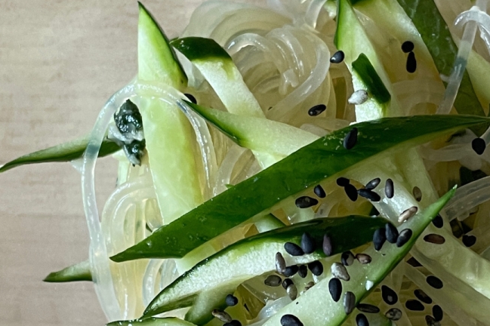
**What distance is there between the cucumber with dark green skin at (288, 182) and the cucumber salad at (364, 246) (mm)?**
15 mm

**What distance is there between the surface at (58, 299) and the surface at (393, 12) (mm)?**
76 mm

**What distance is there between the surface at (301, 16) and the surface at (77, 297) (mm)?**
60 mm

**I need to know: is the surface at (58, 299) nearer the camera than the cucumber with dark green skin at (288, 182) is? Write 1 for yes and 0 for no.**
0

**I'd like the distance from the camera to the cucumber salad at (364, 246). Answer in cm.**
24.0 cm

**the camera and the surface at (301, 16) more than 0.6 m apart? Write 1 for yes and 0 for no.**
0

